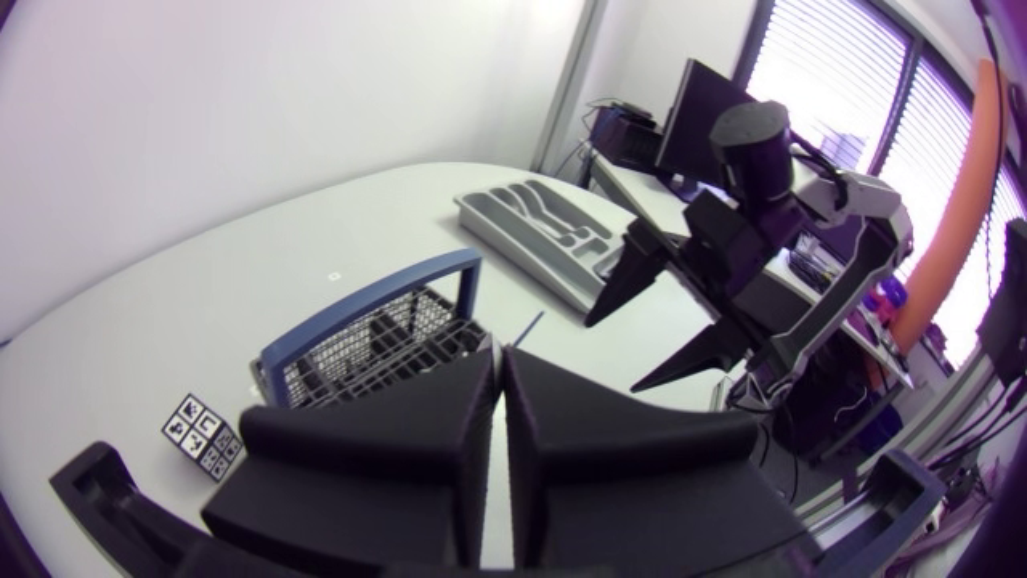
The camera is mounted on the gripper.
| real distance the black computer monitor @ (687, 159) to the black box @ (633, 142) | 24.4 centimetres |
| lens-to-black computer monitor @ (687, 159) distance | 125.2 centimetres |
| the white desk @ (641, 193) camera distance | 126.5 centimetres |
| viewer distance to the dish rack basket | 34.8 centimetres |
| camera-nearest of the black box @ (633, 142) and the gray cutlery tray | the gray cutlery tray |
